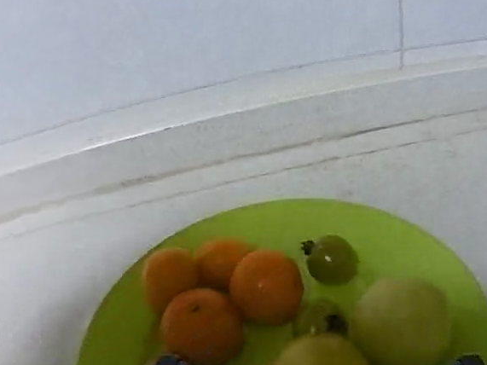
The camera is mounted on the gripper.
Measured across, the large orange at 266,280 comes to 4 cm.
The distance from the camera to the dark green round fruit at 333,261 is 30 cm.
